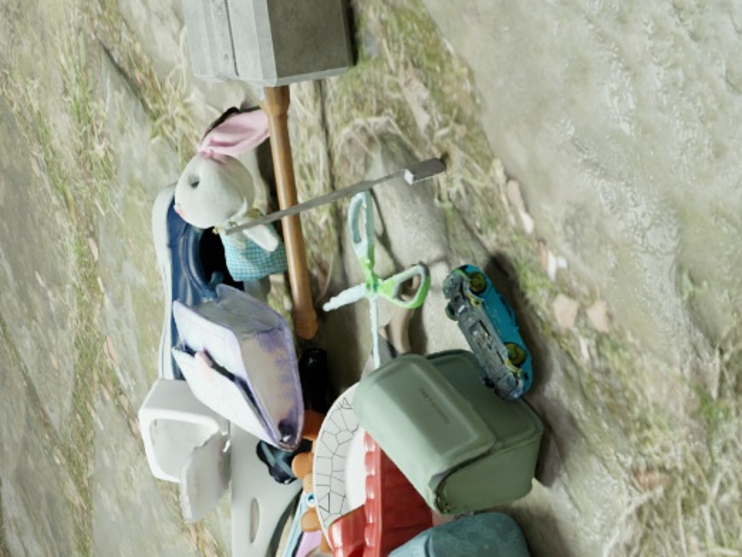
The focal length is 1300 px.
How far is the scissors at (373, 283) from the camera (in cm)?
108.7
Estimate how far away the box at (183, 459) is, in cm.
134.6
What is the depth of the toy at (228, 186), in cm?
126.1
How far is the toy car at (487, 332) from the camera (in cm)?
95.4
